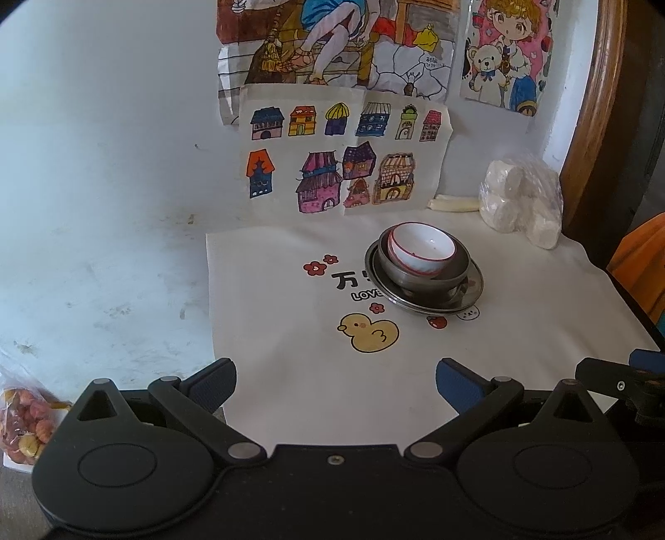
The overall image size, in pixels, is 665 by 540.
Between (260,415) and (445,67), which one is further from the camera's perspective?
(445,67)

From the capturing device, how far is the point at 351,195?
1.718 ft

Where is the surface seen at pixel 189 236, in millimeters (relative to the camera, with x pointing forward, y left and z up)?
(467, 242, 84)

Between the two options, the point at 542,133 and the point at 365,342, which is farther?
the point at 542,133

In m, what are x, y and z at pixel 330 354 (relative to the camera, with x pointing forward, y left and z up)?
(0.336, 0.006, -0.074)

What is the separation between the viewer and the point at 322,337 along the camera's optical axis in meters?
0.35

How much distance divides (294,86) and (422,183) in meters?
0.30

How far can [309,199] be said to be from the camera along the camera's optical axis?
1.650ft

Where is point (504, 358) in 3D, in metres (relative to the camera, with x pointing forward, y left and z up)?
(0.345, -0.214, -0.090)

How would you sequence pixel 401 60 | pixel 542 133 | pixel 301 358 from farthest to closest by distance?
1. pixel 542 133
2. pixel 401 60
3. pixel 301 358

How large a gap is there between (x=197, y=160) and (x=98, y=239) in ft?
0.71

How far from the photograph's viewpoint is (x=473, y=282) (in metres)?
0.40

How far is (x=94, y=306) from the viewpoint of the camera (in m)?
0.47

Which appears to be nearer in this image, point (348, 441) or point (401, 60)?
point (348, 441)

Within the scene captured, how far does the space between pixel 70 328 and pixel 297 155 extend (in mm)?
589

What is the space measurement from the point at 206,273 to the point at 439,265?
398 millimetres

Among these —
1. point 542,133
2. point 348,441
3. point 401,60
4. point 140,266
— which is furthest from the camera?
point 542,133

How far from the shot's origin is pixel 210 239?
1.507 feet

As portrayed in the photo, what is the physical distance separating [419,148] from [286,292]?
1.135 ft

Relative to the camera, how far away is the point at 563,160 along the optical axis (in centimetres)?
54.7

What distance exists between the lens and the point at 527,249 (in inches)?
20.81

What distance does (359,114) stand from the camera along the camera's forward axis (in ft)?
1.38

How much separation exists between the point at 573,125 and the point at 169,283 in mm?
926
